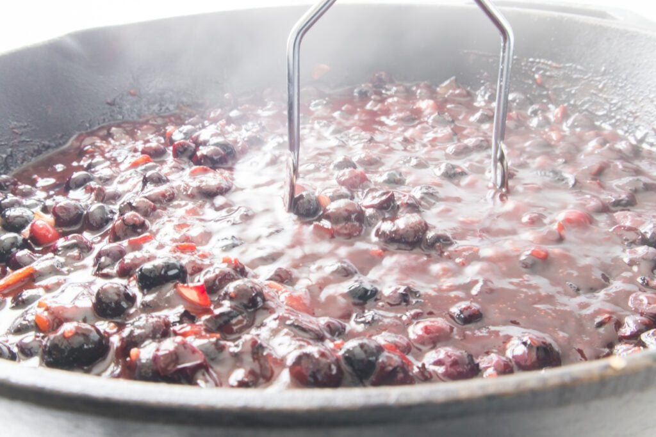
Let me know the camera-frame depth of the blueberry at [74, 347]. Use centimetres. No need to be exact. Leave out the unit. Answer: 20
